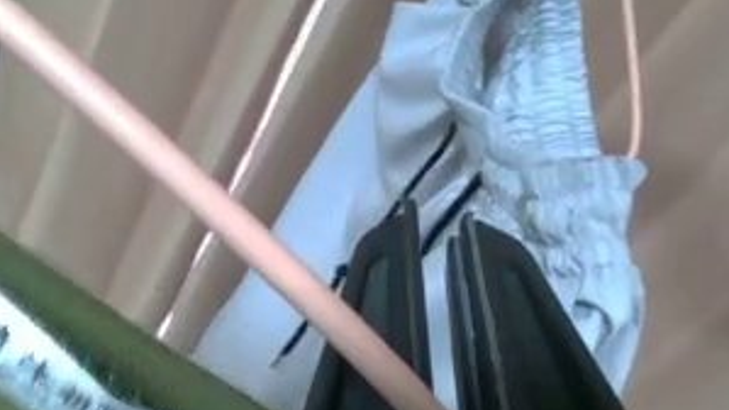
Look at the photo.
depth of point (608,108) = 71.1 centimeters
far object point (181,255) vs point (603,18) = Point (181,255)
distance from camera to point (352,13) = 76.7 centimeters
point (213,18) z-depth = 85.3 centimeters
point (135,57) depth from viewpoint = 93.1 centimeters
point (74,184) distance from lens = 108.9 centimeters
